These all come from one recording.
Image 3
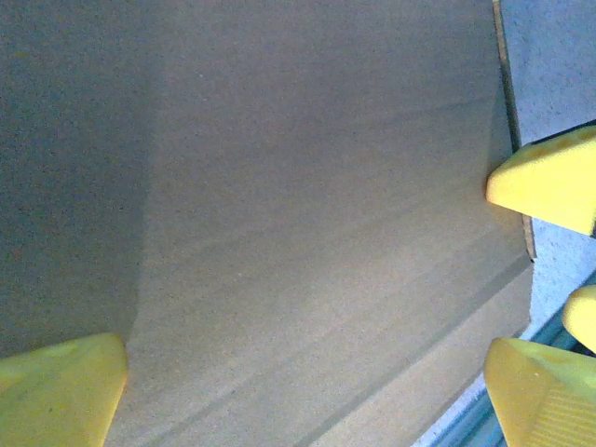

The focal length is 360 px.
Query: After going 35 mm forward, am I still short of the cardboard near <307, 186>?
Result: yes
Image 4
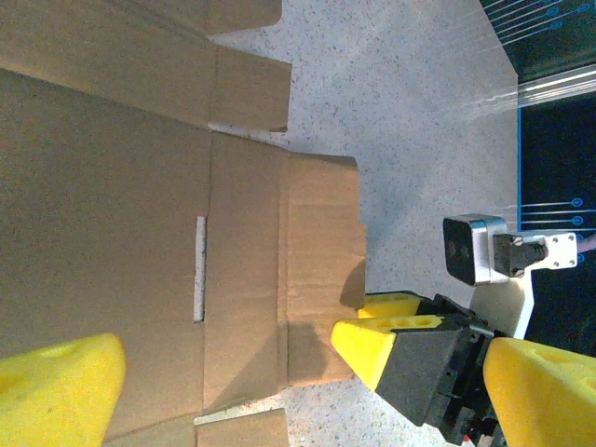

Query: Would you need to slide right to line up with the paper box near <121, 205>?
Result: no
